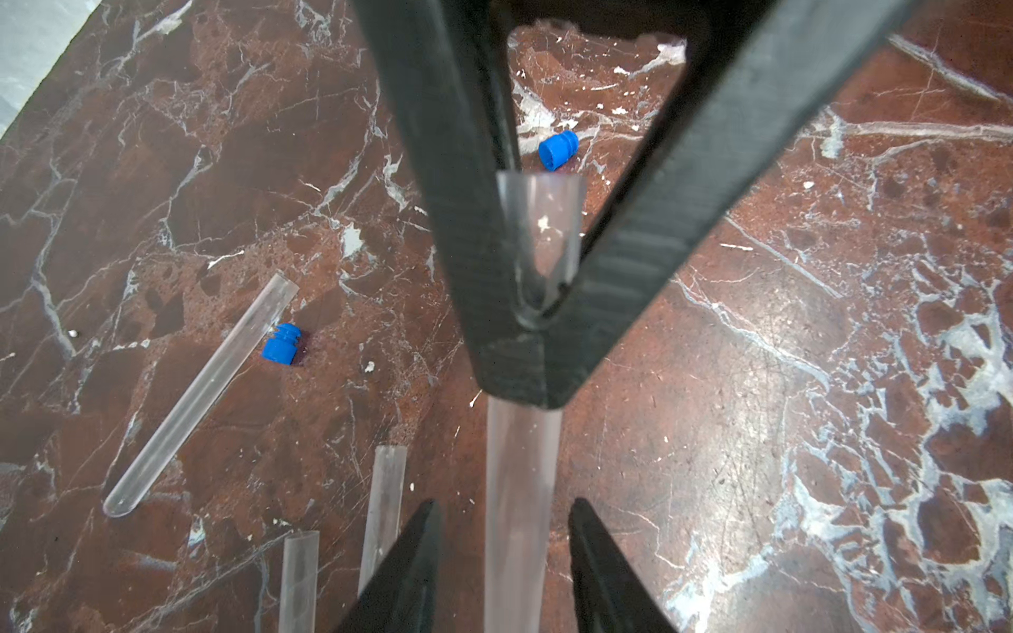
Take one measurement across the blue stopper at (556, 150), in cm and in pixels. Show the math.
Physical size ≈ 2.4 cm
Endpoints: (541, 160), (577, 137)
Size in pixels = sqrt((577 - 541)^2 + (160 - 137)^2) = 43 px
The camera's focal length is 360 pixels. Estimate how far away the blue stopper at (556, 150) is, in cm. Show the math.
Depth = focal length * physical size / size in pixels = 360 * 2.4 / 43 = 20.1 cm
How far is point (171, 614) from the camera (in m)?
0.183
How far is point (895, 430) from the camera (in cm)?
15.4
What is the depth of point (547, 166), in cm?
21.2
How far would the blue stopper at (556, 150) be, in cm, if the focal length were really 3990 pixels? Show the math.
Depth = focal length * physical size / size in pixels = 3990 * 2.4 / 43 = 222.7 cm
